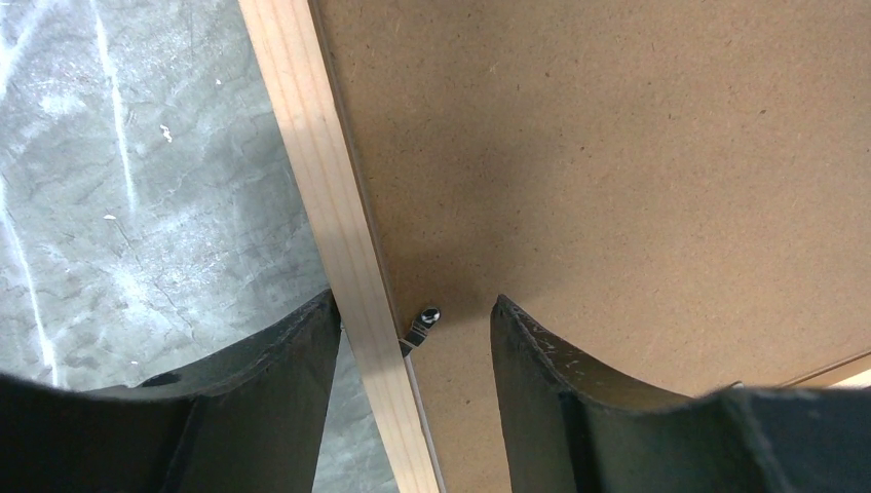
How far from the tips of my gripper is the small metal clip @ (x=424, y=320)? 1.1 centimetres
Is the wooden strip @ (x=279, y=21) to your left, gripper-wise? Yes
how far do I still have to push forward to be even with the brown backing board @ (x=615, y=146) 4.0 centimetres
Depth estimate for the wooden strip @ (x=279, y=21), please. 10.2 centimetres
For alignment with the brown backing board @ (x=615, y=146), is a rightward move of the end effector required? Yes
